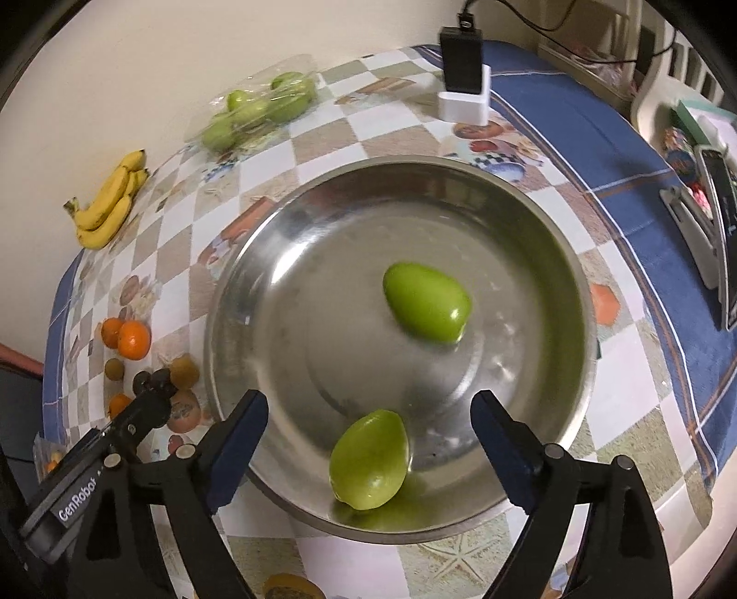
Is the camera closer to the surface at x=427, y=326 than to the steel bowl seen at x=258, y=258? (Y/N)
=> Y.
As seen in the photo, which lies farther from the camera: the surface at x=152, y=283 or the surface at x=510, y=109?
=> Looks like the surface at x=152, y=283.
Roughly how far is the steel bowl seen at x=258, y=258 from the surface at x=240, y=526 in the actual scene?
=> Estimated: 20.2 centimetres.
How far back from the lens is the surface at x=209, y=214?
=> Its depth is about 25.7 centimetres.
